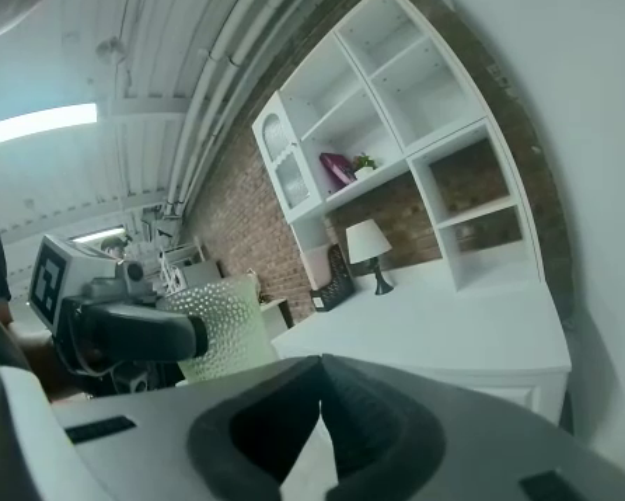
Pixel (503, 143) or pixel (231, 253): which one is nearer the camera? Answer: pixel (503, 143)
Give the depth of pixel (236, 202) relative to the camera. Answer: 2.18 m
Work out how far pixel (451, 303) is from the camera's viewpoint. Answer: 0.58 m
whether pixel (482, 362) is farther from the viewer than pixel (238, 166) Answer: no
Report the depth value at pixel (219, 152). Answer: 2.20 m
